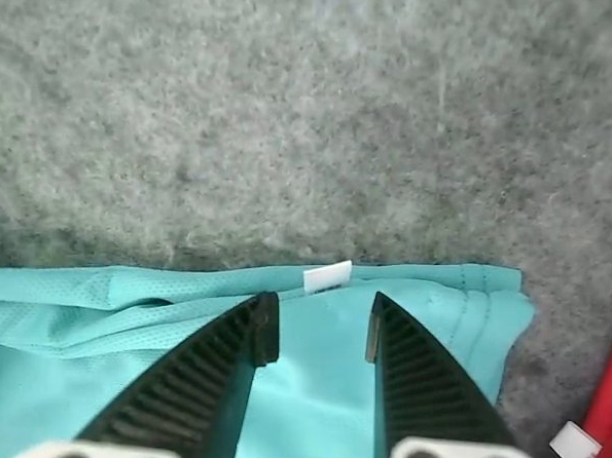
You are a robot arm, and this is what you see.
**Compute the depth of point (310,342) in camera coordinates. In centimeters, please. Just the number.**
15.5

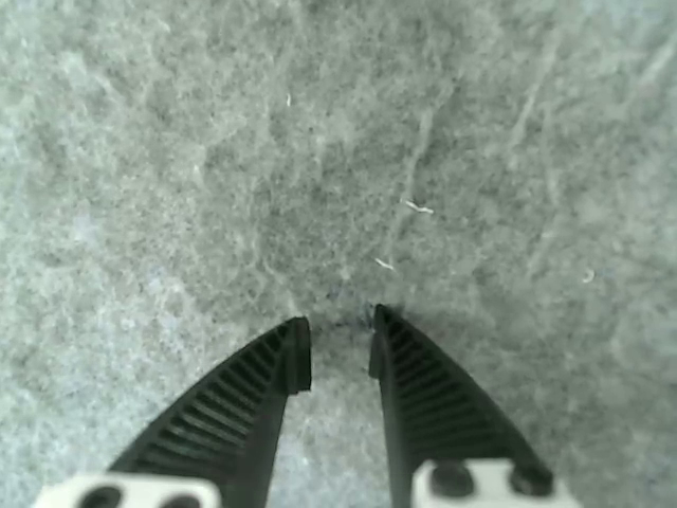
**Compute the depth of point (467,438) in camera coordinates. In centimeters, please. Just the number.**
8.0

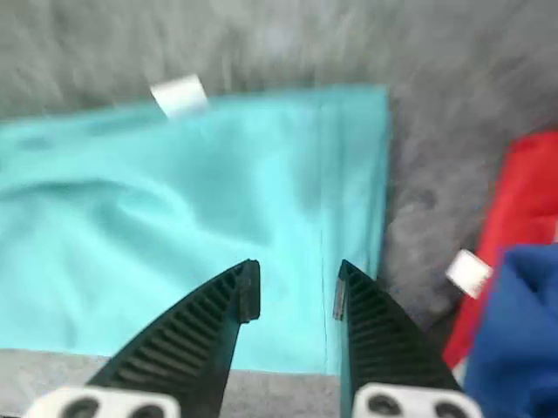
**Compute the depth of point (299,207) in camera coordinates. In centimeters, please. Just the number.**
15.5

